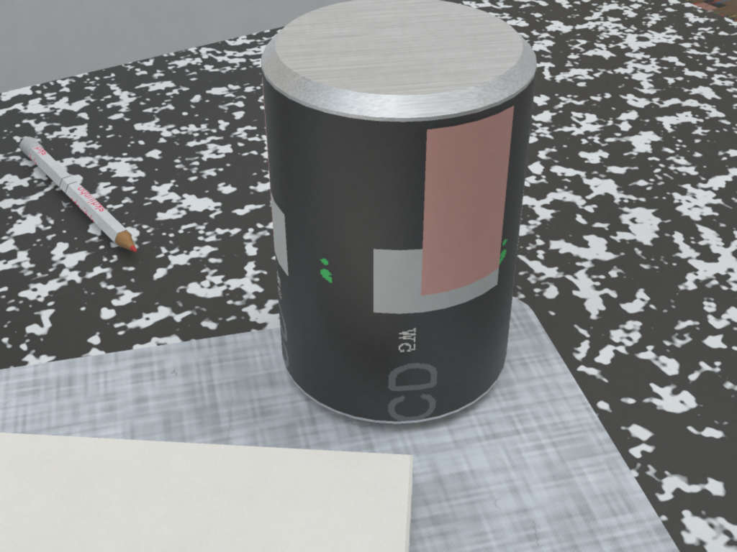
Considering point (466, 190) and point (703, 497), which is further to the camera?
point (703, 497)

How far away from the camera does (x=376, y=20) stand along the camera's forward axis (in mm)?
272

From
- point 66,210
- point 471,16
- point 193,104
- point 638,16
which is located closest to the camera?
point 471,16

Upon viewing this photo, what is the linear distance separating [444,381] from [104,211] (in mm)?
173

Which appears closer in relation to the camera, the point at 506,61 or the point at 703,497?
the point at 506,61

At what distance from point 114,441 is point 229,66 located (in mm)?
299

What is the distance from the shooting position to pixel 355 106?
23.4 centimetres

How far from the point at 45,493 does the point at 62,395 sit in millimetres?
63

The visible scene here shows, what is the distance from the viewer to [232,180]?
42.2 centimetres

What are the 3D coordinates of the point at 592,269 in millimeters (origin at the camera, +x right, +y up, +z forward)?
(85, 2, 367)

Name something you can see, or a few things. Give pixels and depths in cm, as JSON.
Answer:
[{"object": "can", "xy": [396, 201], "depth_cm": 24.6}]

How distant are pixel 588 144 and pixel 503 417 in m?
0.19

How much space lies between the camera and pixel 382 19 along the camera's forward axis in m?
0.27

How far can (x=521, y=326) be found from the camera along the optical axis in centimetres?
33.6

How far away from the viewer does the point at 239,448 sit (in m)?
0.26

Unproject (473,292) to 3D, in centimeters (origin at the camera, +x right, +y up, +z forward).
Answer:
(2.9, -0.5, 27.2)

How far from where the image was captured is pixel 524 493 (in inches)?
10.85

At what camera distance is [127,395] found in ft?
1.01
